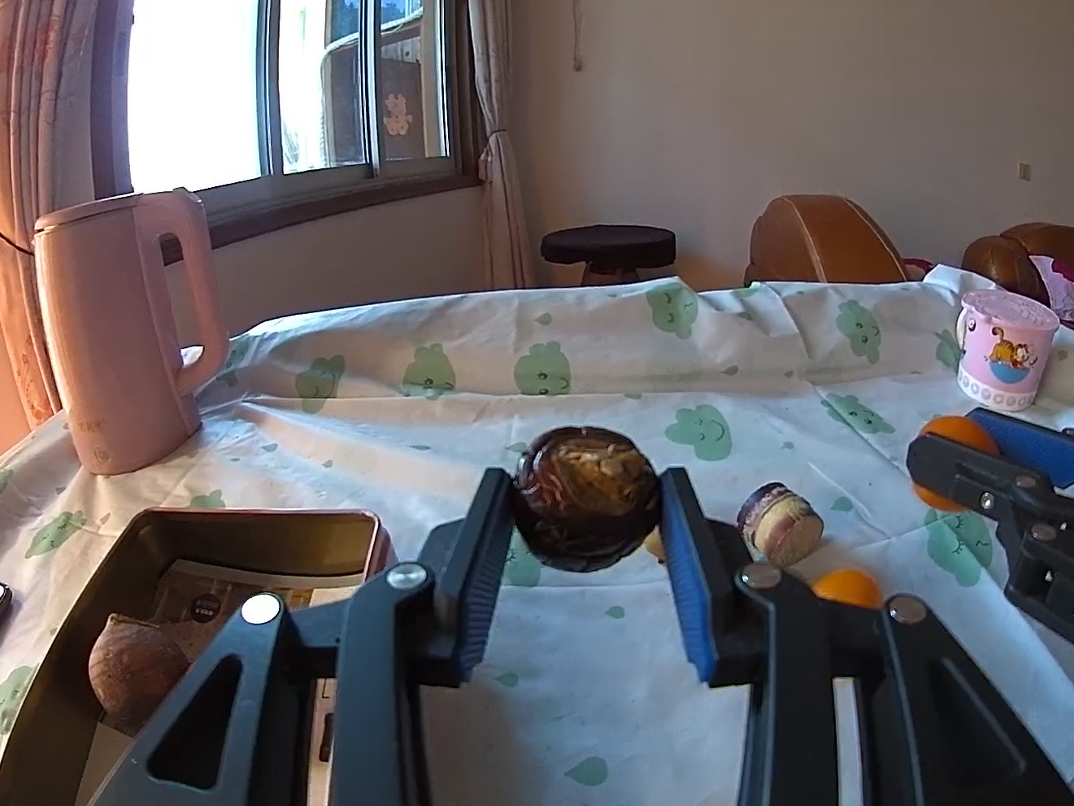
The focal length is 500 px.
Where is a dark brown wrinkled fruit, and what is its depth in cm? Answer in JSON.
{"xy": [591, 498], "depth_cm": 10.5}
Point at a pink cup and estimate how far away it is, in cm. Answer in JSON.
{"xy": [1002, 330], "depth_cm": 29.6}
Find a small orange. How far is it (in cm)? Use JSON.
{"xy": [849, 587], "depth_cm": 15.7}
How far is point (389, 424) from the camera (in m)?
0.334
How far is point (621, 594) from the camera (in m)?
0.202
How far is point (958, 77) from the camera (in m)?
1.693
